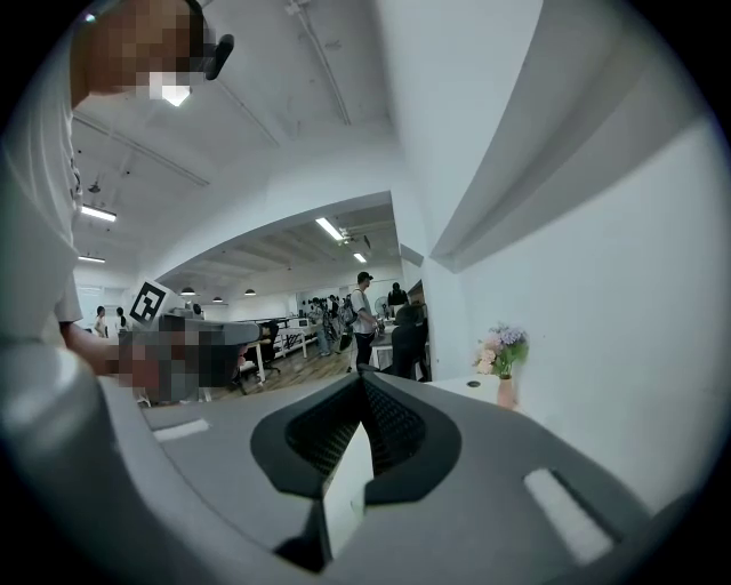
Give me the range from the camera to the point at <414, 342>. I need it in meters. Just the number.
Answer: 1.429
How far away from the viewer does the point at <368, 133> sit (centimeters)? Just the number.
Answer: 147.8
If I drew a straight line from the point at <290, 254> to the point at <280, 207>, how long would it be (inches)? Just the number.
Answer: 128.5
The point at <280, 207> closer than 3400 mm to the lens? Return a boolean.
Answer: true
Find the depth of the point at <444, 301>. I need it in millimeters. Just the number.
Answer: 1133
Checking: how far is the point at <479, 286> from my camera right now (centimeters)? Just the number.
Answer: 77.2
